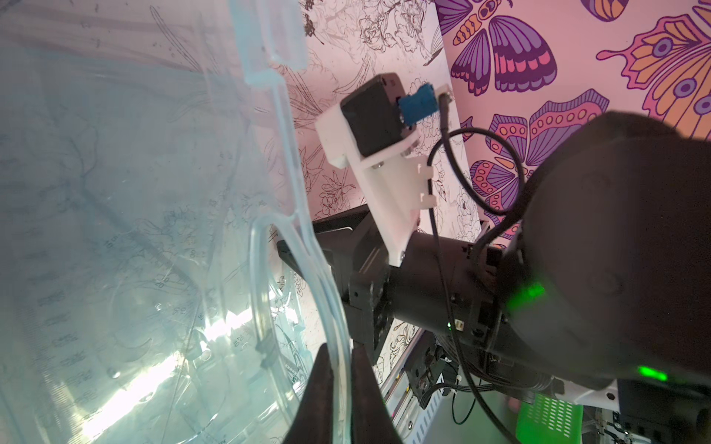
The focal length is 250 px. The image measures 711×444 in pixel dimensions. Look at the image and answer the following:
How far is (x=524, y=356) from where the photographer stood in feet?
0.41

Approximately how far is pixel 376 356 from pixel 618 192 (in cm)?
13.6

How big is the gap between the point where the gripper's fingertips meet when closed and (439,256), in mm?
83

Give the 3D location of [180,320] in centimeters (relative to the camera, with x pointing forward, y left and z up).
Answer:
(16.5, 10.9, -6.4)

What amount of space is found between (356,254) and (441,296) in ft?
0.18

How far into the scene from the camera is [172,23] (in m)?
0.17

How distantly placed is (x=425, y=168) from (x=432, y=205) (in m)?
0.02

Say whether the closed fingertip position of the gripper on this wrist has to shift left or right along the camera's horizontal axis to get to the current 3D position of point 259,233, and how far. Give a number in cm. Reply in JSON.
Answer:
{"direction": "left", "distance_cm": 7.0}

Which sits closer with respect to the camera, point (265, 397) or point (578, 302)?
point (578, 302)

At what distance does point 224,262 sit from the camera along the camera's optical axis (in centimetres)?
18.5

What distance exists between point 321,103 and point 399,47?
0.19m

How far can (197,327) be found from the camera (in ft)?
0.56

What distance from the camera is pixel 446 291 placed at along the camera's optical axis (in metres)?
0.14

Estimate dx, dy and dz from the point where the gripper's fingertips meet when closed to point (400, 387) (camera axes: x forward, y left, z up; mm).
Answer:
(229, -73, -157)

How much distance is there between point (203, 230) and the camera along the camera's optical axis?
17.7 centimetres

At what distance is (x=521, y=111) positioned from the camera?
461 millimetres

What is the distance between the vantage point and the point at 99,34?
14.6 centimetres

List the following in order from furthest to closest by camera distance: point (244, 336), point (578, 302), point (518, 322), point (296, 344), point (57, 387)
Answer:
point (296, 344)
point (244, 336)
point (57, 387)
point (518, 322)
point (578, 302)

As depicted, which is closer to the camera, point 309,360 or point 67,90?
point 67,90

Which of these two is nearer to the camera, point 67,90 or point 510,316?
point 510,316

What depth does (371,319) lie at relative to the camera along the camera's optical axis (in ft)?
0.47

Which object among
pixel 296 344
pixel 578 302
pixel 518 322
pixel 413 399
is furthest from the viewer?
pixel 413 399

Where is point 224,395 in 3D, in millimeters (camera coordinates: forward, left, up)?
(182, 87, -122)

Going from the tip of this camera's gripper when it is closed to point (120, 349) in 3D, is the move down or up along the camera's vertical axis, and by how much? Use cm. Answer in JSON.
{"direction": "down", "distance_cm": 2.2}

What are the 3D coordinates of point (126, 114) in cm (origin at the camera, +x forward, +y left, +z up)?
(15.3, 13.4, 6.0)

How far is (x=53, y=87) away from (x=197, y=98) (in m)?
0.07

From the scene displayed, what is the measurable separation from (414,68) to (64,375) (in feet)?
1.55
